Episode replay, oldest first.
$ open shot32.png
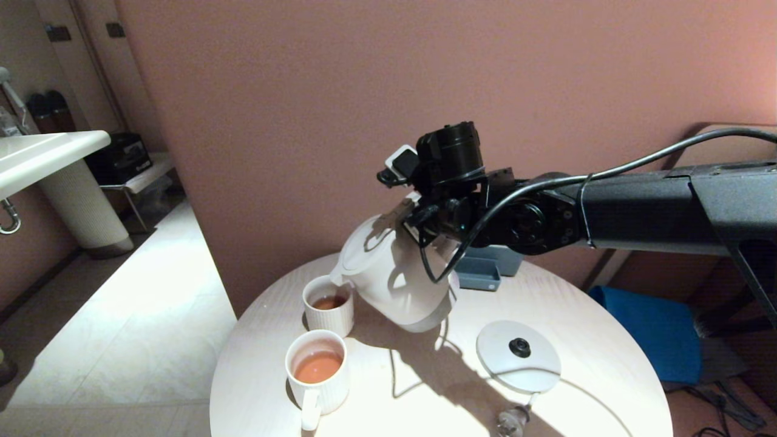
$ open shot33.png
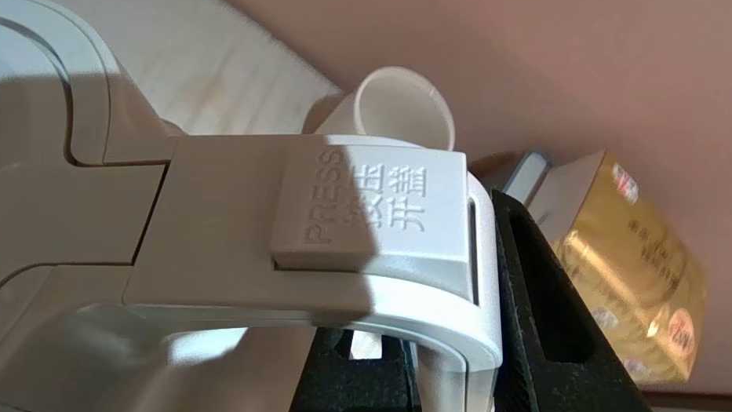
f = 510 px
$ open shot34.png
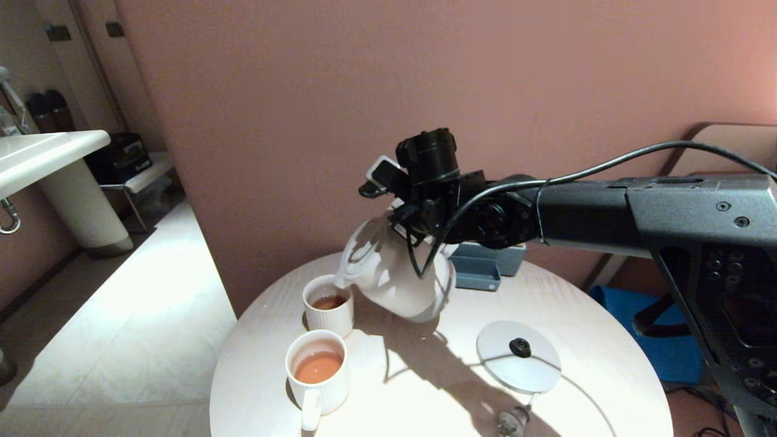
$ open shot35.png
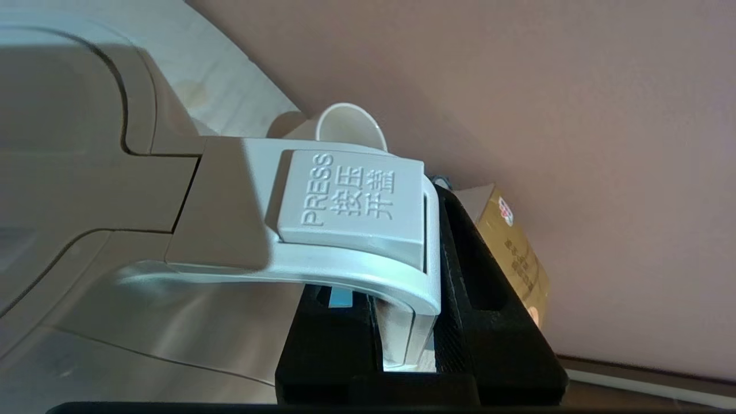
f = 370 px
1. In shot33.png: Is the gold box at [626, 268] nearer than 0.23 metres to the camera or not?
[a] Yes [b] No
[b]
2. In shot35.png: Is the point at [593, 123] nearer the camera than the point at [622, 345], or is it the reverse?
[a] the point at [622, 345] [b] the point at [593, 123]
[b]
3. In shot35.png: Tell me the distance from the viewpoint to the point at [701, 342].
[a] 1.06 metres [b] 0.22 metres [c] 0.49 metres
[c]
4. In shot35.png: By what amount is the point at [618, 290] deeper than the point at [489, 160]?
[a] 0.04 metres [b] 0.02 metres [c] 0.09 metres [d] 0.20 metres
[c]
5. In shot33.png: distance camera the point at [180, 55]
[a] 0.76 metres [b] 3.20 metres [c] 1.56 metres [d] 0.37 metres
[d]
